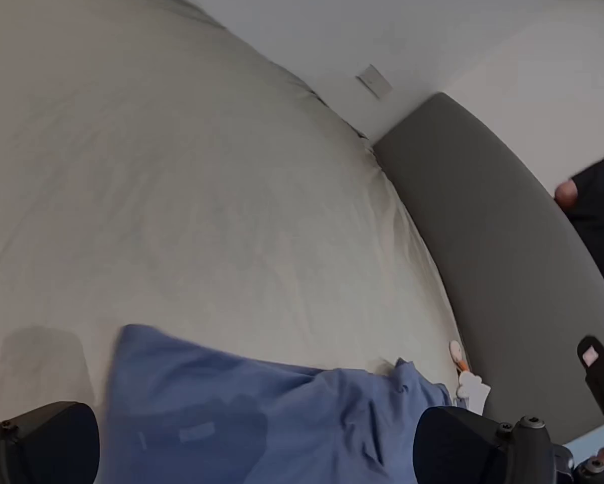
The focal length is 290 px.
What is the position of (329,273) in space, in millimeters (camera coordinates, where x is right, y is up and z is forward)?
(38, -42, 389)

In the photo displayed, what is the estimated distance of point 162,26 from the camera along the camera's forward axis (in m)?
0.514

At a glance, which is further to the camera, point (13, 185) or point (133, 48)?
point (133, 48)

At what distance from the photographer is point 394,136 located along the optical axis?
1.370 meters

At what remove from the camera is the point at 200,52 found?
55.7cm

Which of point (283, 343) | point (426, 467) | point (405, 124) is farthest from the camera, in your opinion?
point (405, 124)

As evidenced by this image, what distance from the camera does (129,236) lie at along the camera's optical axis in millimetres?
193

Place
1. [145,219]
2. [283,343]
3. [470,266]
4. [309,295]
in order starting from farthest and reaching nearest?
[470,266]
[309,295]
[283,343]
[145,219]

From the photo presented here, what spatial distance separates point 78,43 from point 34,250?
36.5 cm

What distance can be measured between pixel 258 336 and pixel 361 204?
0.523 metres

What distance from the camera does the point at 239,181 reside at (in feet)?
1.150

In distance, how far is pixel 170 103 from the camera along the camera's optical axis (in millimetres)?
339

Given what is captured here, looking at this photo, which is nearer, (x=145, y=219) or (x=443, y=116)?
(x=145, y=219)

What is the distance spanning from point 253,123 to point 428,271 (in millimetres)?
691

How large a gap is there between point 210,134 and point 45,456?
1.287ft

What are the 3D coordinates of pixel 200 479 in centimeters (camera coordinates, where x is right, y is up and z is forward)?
(-5.8, -14.6, 12.8)

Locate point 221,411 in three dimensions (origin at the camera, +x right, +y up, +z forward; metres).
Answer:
(-0.052, -0.114, 0.165)

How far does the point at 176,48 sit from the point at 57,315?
59.1 cm

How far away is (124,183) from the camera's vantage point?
215 mm

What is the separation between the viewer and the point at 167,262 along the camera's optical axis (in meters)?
0.208

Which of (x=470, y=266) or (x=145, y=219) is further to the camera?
(x=470, y=266)

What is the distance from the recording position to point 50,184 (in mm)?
158

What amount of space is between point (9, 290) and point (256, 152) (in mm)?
383
